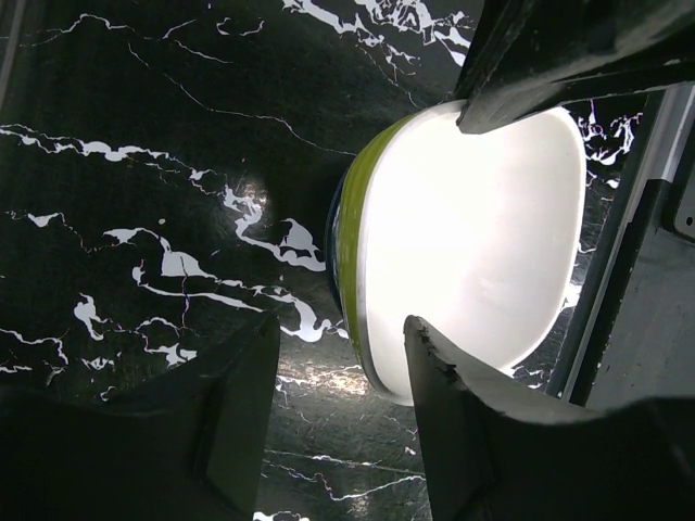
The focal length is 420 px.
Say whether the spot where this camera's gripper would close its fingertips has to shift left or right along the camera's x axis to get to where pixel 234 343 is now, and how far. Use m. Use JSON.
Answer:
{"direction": "left", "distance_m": 0.027}

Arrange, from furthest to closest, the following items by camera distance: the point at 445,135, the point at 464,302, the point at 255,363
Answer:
the point at 464,302
the point at 445,135
the point at 255,363

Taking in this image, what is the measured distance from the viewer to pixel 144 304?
0.690ft

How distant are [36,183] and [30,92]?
3.9 centimetres

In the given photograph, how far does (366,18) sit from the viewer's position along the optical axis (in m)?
0.222

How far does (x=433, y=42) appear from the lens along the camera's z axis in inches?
9.24

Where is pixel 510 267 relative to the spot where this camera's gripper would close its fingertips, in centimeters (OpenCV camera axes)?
(6.9, -1.8, 2.6)

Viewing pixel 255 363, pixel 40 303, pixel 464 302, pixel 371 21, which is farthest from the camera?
pixel 371 21

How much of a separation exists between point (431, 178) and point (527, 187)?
40mm

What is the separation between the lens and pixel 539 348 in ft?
0.943

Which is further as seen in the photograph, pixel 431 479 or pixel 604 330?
pixel 604 330

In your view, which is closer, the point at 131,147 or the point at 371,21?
the point at 131,147

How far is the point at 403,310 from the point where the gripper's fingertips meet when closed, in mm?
26

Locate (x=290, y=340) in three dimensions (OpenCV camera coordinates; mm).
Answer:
(-32, 42, 235)

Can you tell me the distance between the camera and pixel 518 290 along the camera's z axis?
174mm

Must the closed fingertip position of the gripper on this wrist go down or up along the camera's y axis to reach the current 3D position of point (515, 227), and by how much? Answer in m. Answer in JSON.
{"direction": "up", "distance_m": 0.034}

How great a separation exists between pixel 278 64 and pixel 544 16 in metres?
0.169

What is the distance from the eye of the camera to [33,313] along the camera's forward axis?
0.645 ft

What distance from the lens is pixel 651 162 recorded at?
0.972 feet

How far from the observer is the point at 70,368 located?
0.204 meters

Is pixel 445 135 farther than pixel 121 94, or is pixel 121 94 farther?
pixel 121 94

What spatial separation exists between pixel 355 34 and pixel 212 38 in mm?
73

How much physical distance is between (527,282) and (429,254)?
0.142 feet

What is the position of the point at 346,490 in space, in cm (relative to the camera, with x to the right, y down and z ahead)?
(-0.1, 13.9, 26.0)

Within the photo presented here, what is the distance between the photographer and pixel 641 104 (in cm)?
28.5

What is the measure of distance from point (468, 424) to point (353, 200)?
0.069 meters

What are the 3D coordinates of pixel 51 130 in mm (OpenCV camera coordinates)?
(-134, -60, 188)
